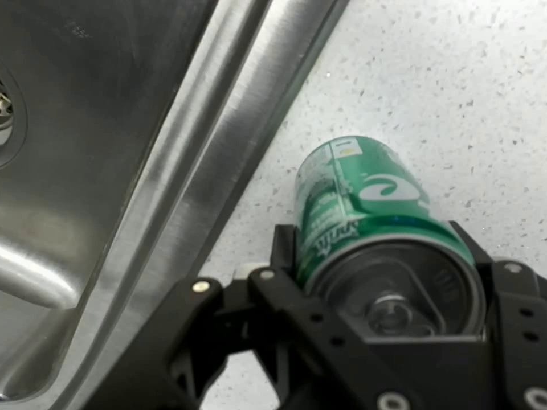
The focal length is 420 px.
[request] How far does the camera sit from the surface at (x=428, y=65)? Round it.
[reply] ~20 centimetres
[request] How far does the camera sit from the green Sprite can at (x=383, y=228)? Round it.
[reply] ~13 centimetres
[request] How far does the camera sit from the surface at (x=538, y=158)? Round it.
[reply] ~21 centimetres
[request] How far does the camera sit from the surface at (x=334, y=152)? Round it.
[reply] ~19 centimetres
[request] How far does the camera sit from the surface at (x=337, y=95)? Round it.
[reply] ~21 centimetres
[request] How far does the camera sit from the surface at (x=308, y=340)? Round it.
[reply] ~9 centimetres
